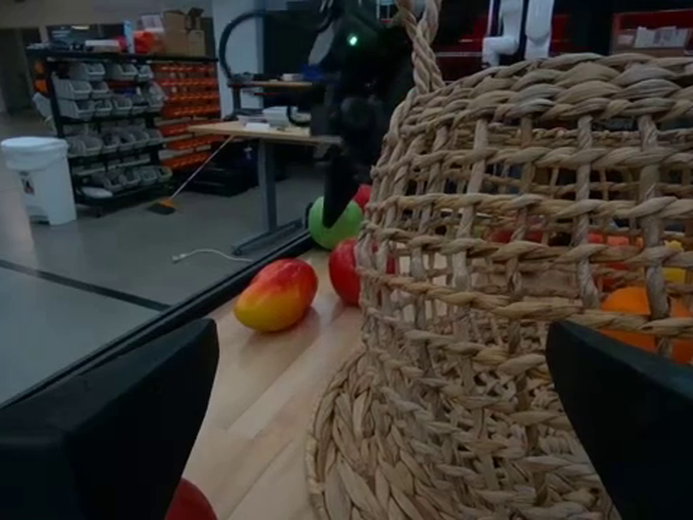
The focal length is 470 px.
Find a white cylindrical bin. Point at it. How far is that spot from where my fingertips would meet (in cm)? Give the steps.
Where the fingertips would meet: at (393, 345), depth ≈ 11.0 cm
White cylindrical bin: at (36, 153), depth ≈ 287.1 cm
Forward = object depth - fingertip depth = 287.1 - 11.0 = 276.1 cm
Right of the fingertips ≈ -195.6 cm
Down from the fingertips ≈ -69.9 cm
Distance = sqrt(forward^2 + right^2 + down^2) = sqrt(276.1^2 + (-195.6)^2 + (-69.9)^2) = 345.5 cm
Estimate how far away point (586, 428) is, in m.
0.095
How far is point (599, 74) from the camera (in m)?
0.156
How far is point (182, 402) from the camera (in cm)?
8.7
